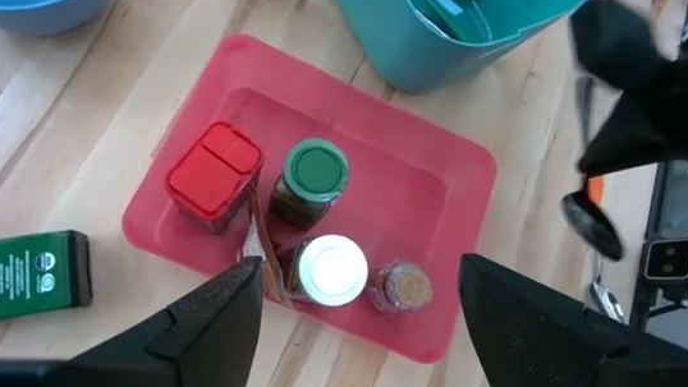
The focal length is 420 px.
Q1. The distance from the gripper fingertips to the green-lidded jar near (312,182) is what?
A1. Roughly 0.165 m.

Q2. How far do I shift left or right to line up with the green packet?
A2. Left by 0.228 m.

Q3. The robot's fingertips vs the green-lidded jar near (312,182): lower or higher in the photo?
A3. Lower.

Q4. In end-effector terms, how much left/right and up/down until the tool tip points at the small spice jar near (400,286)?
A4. Right by 0.047 m; down by 0.117 m.

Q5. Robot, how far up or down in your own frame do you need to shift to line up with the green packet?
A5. Down by 0.096 m.

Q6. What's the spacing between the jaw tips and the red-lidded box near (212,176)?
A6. Roughly 0.198 m.

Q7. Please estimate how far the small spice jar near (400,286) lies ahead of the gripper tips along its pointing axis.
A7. Roughly 0.181 m.

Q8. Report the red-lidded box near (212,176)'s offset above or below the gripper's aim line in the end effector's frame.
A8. Down by 0.027 m.

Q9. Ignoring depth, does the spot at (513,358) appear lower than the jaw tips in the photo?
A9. Yes.

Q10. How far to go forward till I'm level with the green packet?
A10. Roughly 0.158 m.

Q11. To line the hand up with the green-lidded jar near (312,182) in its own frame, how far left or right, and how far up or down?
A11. Left by 0.019 m; down by 0.026 m.

